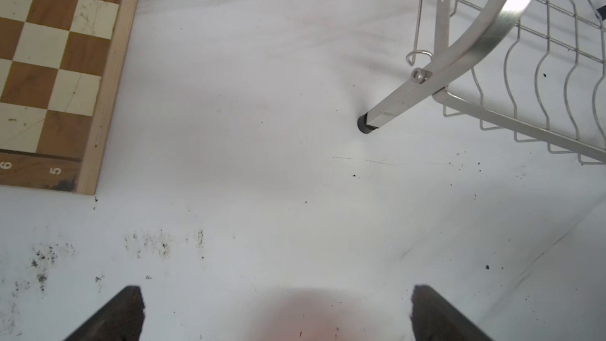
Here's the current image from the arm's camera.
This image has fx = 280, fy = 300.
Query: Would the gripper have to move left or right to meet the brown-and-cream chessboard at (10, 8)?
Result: Left, as far as I can tell.
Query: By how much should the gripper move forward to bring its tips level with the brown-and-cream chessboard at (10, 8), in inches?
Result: 5.2 in from the fingertips.
